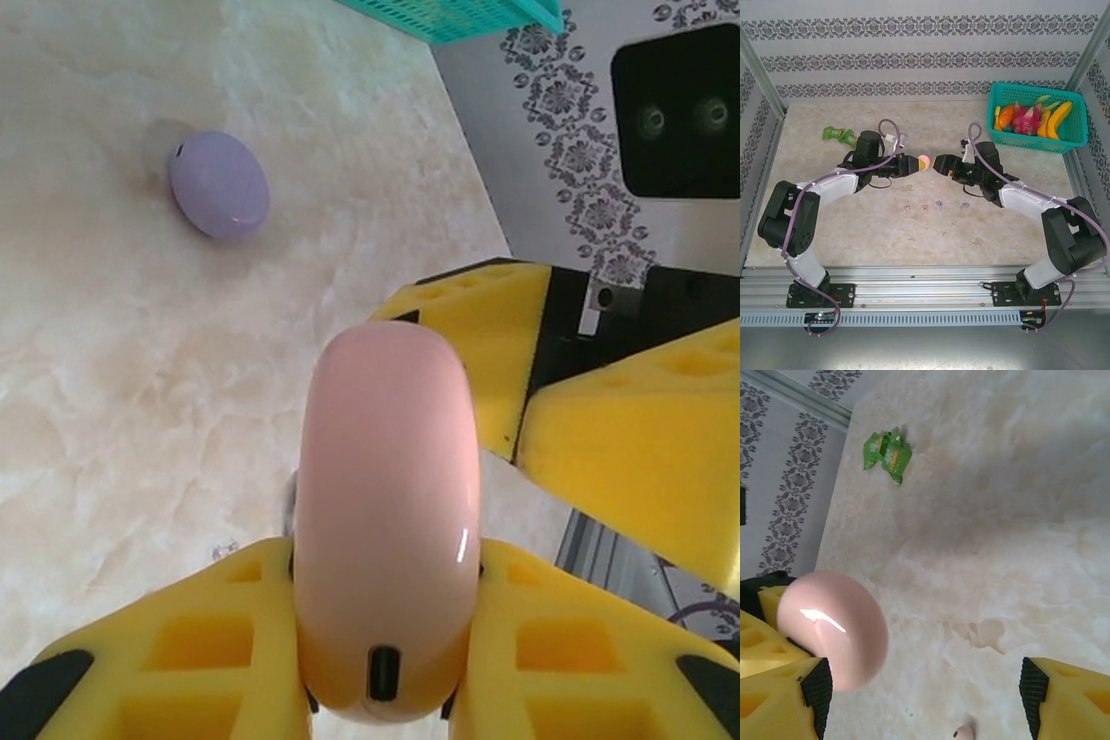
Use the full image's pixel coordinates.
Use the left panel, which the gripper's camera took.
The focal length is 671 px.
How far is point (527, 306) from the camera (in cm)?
18.6
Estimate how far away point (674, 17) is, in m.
0.57
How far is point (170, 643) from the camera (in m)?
0.07
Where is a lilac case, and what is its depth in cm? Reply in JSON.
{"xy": [219, 185], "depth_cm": 28.7}
